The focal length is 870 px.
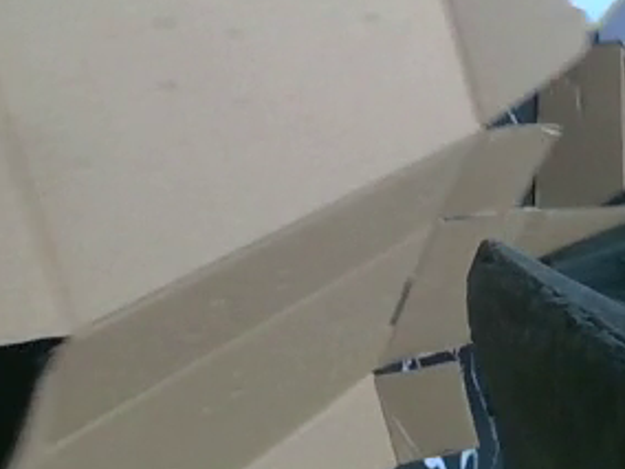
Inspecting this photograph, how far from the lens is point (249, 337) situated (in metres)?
0.286

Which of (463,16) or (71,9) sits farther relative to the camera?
(463,16)

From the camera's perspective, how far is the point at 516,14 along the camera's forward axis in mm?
302

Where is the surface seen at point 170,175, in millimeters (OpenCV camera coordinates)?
(-37, -16, 223)

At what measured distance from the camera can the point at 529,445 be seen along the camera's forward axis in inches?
4.90

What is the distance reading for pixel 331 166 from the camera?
26.4 centimetres

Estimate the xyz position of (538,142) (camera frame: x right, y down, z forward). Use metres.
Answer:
(0.087, -0.037, 0.345)

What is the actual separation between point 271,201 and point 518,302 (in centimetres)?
12.9

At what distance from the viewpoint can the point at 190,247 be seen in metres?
0.229

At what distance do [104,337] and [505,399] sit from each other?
0.116 metres

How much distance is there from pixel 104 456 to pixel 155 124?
108 mm

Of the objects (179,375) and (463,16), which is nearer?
(179,375)

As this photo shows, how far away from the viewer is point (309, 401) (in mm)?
366

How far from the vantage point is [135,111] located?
0.215 m

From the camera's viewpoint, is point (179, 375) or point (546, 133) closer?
point (179, 375)

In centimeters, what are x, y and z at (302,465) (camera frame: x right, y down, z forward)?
(-0.5, 9.7, 37.7)

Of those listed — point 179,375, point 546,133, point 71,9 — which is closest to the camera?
point 71,9

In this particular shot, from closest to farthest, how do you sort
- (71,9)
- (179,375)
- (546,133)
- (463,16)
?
(71,9)
(179,375)
(463,16)
(546,133)

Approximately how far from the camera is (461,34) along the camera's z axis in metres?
0.297

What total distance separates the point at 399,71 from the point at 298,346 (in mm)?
107

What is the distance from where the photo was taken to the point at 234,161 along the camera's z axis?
0.239m

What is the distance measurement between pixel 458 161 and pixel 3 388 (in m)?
0.175

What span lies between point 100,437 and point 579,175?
1.544 ft
